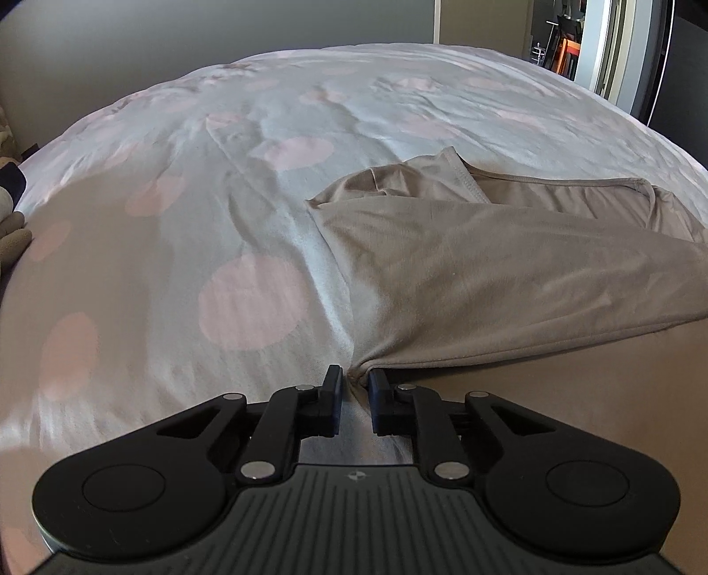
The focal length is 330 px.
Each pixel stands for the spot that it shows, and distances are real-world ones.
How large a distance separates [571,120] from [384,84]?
31.4cm

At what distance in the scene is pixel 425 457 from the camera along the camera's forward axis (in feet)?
0.212

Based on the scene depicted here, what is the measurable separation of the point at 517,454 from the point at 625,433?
13.6cm

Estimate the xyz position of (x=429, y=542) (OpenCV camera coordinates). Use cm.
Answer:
(1.2, 4.0, 4.2)

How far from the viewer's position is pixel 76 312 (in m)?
0.185

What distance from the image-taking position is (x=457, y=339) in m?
0.164

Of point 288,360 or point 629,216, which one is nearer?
point 288,360

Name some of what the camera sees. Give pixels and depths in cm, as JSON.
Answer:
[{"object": "pale bed cover", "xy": [221, 177], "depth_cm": 27.9}, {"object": "beige shirt", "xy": [487, 274], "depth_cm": 19.1}]

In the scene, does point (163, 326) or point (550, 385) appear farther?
point (163, 326)

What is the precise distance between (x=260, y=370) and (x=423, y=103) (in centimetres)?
39.9

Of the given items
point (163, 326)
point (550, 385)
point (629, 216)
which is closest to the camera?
point (550, 385)

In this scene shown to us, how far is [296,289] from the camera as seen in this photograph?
196mm

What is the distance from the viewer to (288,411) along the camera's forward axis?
0.088 m

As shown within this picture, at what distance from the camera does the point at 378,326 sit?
0.160m

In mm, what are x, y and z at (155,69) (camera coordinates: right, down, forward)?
(-955, -1079, 1061)

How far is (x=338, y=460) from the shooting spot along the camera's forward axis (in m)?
0.135

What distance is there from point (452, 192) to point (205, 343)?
21.2cm

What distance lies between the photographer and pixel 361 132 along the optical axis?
0.326 m
